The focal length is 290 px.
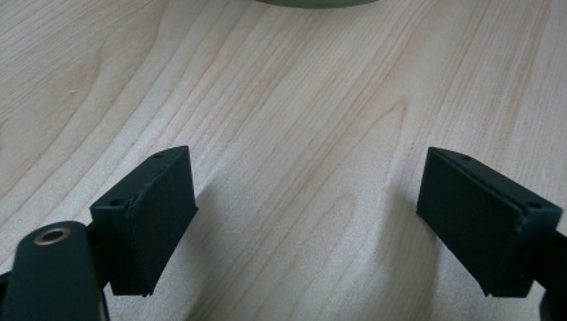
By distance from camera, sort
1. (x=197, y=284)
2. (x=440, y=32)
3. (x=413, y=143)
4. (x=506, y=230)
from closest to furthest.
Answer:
(x=506, y=230)
(x=197, y=284)
(x=413, y=143)
(x=440, y=32)

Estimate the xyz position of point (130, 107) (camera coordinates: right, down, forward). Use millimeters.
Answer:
(-63, -22, 120)

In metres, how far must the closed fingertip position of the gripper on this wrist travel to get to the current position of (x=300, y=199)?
0.013

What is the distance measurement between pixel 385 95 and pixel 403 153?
0.091 ft

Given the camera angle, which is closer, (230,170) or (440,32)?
(230,170)

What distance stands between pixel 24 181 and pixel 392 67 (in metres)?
0.154

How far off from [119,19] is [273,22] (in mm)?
76

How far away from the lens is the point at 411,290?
9.0 centimetres

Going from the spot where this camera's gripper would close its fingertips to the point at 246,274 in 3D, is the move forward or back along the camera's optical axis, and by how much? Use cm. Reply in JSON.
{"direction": "back", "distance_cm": 2.0}

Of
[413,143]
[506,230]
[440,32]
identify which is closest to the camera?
[506,230]

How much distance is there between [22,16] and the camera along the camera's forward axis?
143mm

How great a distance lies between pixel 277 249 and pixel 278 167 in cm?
2.9

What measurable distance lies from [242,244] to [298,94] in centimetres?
6.5

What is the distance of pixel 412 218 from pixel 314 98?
0.060 metres

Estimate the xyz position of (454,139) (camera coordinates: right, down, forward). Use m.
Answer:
(0.068, -0.008, 0.114)

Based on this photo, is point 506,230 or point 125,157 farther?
point 125,157

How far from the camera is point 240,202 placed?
0.336 feet

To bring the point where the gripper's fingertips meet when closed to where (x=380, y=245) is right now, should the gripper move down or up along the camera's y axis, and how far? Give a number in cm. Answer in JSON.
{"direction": "down", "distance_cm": 2.2}

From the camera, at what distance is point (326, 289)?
0.296ft

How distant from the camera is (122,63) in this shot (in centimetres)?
13.0

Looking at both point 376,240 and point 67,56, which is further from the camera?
point 67,56

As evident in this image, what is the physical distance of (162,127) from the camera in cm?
11.6

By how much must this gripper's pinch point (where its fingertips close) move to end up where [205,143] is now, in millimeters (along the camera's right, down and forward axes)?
(-40, -13, 0)

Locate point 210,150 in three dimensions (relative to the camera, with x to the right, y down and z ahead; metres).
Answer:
(-0.027, -0.004, 0.111)

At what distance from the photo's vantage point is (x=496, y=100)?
12.2 cm

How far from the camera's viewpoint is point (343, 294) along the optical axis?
90 millimetres

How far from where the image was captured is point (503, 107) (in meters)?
0.121
